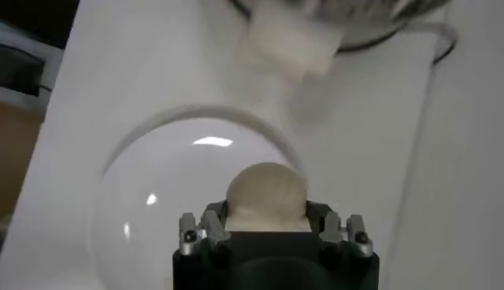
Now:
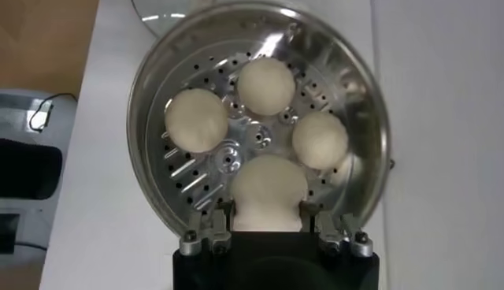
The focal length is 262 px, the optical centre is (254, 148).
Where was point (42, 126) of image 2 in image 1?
out of view
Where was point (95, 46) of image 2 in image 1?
out of view
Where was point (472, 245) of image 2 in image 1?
out of view
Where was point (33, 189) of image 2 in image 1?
[61, 37]
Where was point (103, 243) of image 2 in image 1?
[127, 42]
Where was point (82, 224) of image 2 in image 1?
[108, 16]
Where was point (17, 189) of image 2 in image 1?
[46, 31]
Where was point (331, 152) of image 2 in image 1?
out of view
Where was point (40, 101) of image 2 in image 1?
out of view
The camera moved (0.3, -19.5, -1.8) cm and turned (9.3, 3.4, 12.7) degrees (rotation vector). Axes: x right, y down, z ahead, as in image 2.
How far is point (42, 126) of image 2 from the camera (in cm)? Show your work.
Match in image 1: out of view, so can't triangulate
Estimated depth: about 90.1 cm
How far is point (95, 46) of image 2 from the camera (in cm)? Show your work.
Match in image 1: out of view, so can't triangulate
Estimated depth: about 47.2 cm
